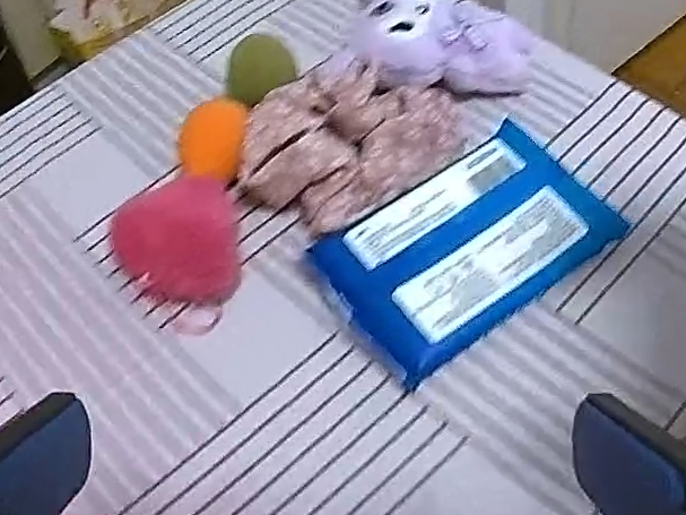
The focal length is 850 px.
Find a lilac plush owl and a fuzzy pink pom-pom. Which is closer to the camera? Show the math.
Lilac plush owl: pixel (423, 37), depth ~ 42.4 cm
Fuzzy pink pom-pom: pixel (177, 231), depth ~ 36.1 cm
Comparison: 36.1 < 42.4
Closer: fuzzy pink pom-pom
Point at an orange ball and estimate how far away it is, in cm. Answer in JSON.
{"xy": [209, 144], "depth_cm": 39.5}
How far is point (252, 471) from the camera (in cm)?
32.0
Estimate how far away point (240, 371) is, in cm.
35.0
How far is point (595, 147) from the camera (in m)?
0.409
